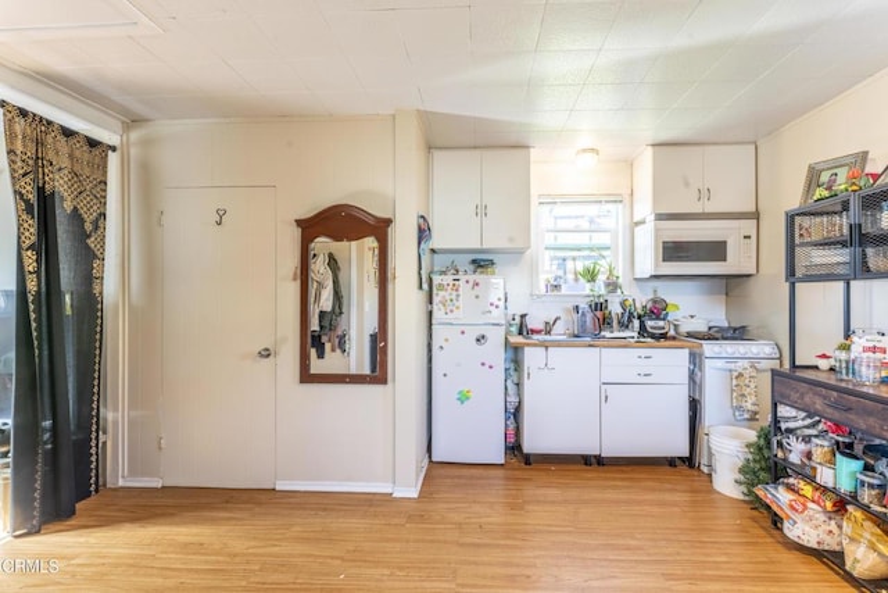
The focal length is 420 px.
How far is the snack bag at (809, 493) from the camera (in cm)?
205.1
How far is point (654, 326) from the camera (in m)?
3.375
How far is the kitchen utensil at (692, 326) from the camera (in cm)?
346.7
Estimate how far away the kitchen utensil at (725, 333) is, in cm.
333.2
